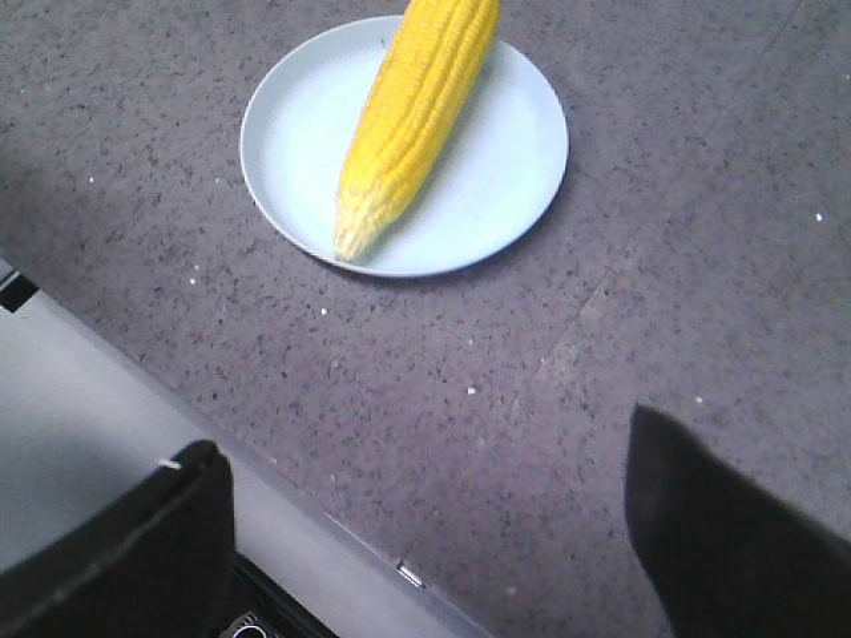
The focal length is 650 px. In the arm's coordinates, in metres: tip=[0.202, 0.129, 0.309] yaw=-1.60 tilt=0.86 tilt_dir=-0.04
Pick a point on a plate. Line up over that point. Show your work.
Plate: at (497, 173)
Where the gripper would land: (435, 591)
Gap right in the picture ≈ 0.043 m
Gap up in the picture ≈ 0.222 m
Picture right, in the arm's axes = (cos(yaw), sin(yaw)) = (cos(-1.60), sin(-1.60)) = (-0.029, -1.000)
Picture up, in the arm's axes = (-sin(yaw), cos(yaw)) = (1.000, -0.029)
Move = gap right · picture right + gap up · picture up = 0.043 · (-0.029, -1.000) + 0.222 · (1.000, -0.029) = (0.221, -0.049) m
Target = tip + move = (0.202, 0.129) + (0.221, -0.049) = (0.423, 0.080) m
Length of the move = √(0.221² + (-0.049)²) = 0.226 m
Already lined up (within 0.02 m)? 0.226 ≥ 0.02, so no
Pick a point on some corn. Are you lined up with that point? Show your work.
Corn: at (435, 56)
Where the gripper would land: (435, 591)
Gap right in the picture ≈ 0.007 m
Gap up in the picture ≈ 0.256 m
Picture right, in the arm's axes = (cos(yaw), sin(yaw)) = (cos(-1.60), sin(-1.60)) = (-0.029, -1.000)
Picture up, in the arm's axes = (-sin(yaw), cos(yaw)) = (1.000, -0.029)
Move = gap right · picture right + gap up · picture up = 0.007 · (-0.029, -1.000) + 0.256 · (1.000, -0.029) = (0.256, -0.014) m
Target = tip + move = (0.202, 0.129) + (0.256, -0.014) = (0.458, 0.115) m
Length of the move = √(0.256² + (-0.014)²) = 0.256 m
Lined up (within 0.02 m)? 0.256 ≥ 0.02, so no
